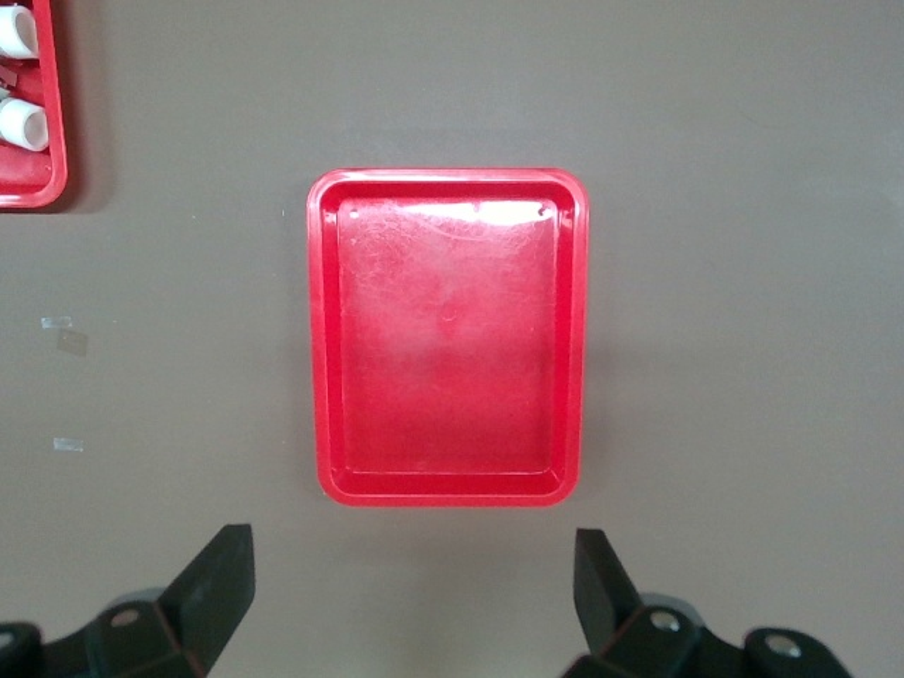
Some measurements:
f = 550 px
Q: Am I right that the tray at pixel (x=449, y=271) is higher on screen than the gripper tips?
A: yes
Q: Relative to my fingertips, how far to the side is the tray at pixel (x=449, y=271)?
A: 0.9cm right
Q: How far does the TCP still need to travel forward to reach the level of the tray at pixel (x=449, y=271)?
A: around 39.6cm
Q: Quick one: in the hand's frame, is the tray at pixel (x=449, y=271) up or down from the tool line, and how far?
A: 8.4cm up
